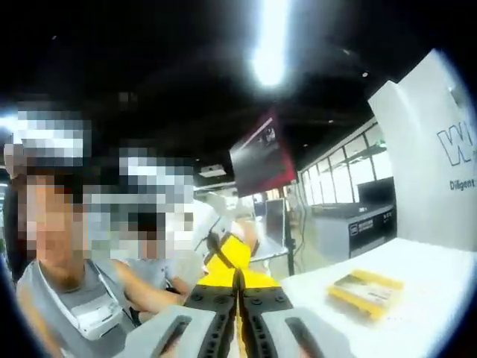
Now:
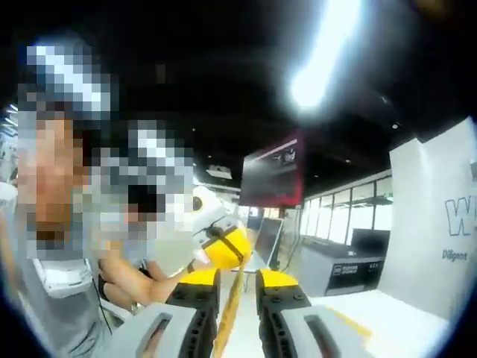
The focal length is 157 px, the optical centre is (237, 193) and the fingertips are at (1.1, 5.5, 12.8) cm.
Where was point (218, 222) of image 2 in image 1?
[215, 227]
